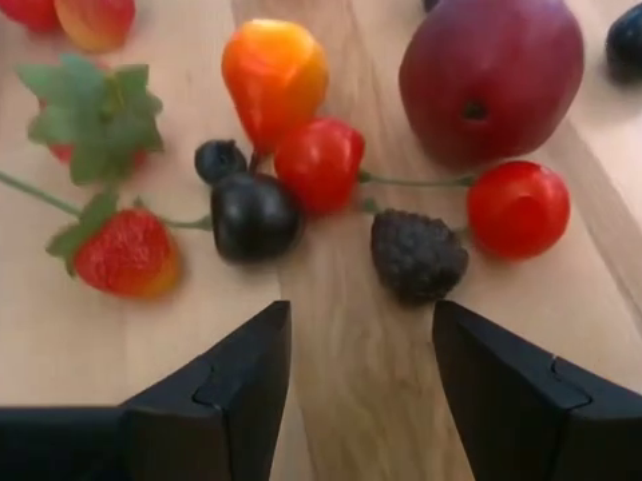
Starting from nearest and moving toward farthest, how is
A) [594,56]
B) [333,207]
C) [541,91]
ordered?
[541,91], [333,207], [594,56]

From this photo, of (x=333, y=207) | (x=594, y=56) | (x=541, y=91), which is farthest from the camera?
(x=594, y=56)

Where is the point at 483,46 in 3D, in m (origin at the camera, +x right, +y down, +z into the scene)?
(0.040, -0.048, 0.105)

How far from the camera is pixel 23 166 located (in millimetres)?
144

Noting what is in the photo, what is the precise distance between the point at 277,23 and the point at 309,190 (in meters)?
0.05

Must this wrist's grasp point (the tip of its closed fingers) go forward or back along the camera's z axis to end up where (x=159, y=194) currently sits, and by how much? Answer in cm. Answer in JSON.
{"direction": "forward", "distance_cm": 2.7}

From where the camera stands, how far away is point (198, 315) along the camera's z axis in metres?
0.12

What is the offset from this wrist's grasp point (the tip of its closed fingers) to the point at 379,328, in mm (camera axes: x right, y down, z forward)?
(3, 3, 6)

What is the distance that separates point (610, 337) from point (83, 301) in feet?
0.47

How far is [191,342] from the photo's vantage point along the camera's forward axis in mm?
116

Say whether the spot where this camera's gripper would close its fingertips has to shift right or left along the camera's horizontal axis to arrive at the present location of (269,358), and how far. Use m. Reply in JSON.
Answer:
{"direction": "left", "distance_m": 0.022}

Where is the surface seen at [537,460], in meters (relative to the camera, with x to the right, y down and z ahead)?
(0.032, 0.033, 0.063)

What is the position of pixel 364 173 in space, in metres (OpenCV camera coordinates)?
(0.013, -0.021, 0.133)

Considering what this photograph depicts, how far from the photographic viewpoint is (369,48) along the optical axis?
0.517 ft

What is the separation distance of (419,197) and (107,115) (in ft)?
0.30

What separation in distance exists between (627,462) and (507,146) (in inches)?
3.23

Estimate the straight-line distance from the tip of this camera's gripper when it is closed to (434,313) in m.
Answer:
0.02

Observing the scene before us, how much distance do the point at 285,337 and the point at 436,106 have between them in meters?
0.07

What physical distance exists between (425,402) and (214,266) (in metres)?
0.07

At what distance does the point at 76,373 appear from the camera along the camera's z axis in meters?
0.11

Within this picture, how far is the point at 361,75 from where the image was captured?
153mm

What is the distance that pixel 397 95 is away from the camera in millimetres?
148

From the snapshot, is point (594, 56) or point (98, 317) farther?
point (594, 56)

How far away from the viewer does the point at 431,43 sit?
0.11m

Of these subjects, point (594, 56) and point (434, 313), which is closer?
point (434, 313)

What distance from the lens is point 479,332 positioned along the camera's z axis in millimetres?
85
